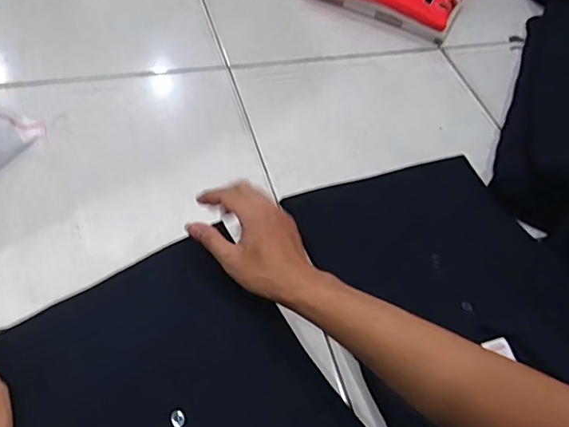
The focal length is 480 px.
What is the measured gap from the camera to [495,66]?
3.162 ft

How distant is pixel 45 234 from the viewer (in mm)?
558

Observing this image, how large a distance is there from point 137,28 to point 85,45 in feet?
0.363

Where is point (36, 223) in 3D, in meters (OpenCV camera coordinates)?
(-0.317, 0.013, 0.562)

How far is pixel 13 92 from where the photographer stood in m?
0.660

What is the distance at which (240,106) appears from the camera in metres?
0.748

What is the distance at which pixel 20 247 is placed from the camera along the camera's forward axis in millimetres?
539

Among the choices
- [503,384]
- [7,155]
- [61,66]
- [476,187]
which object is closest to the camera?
[503,384]

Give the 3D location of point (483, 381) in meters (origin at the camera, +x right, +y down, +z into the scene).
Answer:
(0.142, 0.124, 0.377)

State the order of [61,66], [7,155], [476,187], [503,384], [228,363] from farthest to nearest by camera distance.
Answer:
1. [61,66]
2. [476,187]
3. [7,155]
4. [228,363]
5. [503,384]

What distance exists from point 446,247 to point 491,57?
51.1 centimetres

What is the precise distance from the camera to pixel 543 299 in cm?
62.8

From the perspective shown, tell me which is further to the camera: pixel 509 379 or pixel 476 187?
pixel 476 187

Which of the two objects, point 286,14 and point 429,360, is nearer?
point 429,360

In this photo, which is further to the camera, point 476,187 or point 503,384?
point 476,187

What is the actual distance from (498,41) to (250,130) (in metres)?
0.565

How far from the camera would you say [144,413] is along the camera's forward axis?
15.42 inches

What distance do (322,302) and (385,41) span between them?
0.635 metres

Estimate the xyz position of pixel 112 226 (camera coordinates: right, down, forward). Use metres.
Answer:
(-0.225, 0.016, 0.587)

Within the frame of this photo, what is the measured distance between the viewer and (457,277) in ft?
2.060

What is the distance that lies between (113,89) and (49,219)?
0.765 ft

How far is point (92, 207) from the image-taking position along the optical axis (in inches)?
23.41

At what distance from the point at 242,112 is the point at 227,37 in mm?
200
